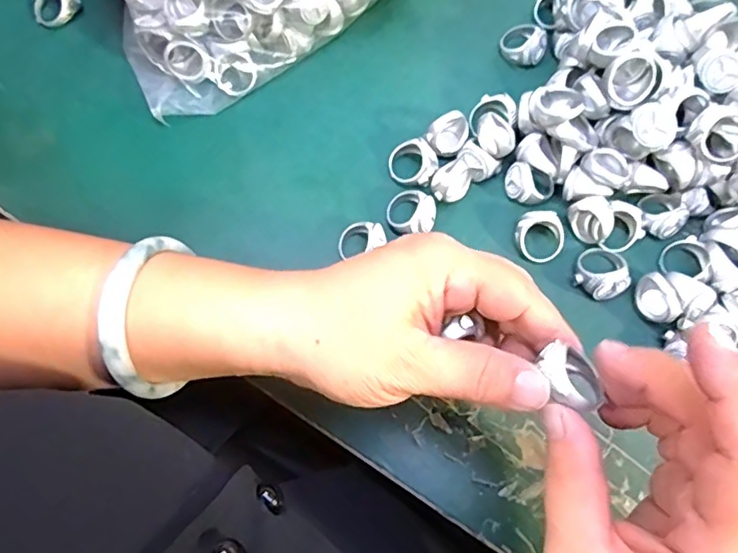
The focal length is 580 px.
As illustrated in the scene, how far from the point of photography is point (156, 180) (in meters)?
0.322

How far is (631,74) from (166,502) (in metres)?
0.289

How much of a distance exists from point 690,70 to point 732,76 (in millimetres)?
20

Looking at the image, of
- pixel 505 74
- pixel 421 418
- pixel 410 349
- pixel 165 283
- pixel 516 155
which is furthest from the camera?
pixel 505 74

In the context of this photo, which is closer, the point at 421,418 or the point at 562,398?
the point at 562,398

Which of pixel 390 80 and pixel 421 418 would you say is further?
pixel 390 80

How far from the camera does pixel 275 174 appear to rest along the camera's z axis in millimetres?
327

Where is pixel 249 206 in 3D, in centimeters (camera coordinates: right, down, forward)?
(-6.5, -3.8, 32.1)

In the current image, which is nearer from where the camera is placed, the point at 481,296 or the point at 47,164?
the point at 481,296

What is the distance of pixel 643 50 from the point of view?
28.8cm

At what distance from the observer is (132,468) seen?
0.182 m

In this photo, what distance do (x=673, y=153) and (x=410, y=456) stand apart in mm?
205

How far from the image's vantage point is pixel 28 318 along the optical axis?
230 mm

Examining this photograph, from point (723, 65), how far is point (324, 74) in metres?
0.212

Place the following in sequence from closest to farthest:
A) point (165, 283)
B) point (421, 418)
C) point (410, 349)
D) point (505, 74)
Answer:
point (410, 349) < point (165, 283) < point (421, 418) < point (505, 74)

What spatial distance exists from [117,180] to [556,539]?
0.902 feet

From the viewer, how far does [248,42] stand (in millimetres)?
331

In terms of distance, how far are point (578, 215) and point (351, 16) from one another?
0.179 meters

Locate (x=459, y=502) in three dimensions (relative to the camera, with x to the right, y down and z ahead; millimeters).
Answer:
(43, 108, 274)

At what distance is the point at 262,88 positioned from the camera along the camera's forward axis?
342 millimetres

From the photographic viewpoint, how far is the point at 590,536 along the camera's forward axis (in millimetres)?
190

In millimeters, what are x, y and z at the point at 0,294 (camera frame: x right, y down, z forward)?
(-144, 7, 232)

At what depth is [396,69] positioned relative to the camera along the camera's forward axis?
0.350 m
